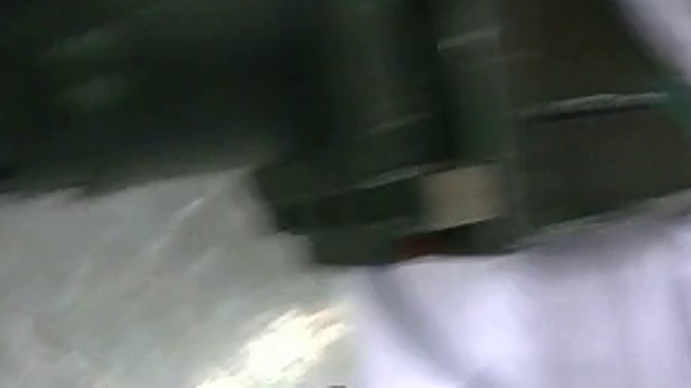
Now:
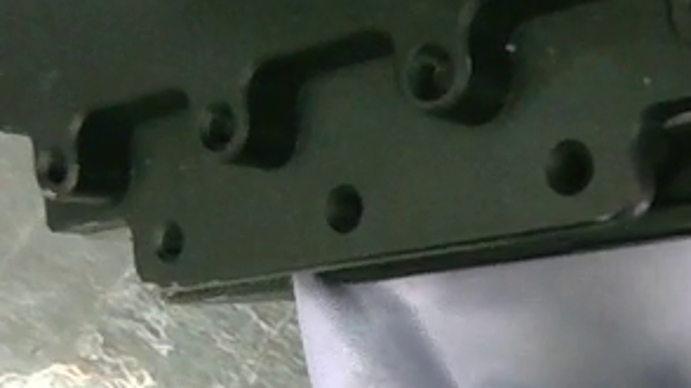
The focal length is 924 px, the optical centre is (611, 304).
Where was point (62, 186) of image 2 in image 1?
moved
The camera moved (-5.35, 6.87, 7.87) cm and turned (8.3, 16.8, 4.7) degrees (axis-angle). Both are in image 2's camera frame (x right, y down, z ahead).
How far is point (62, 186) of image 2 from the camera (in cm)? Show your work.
Same point in image 1: it moved, so can't triangulate
Depth by eye ~ 7.8 cm
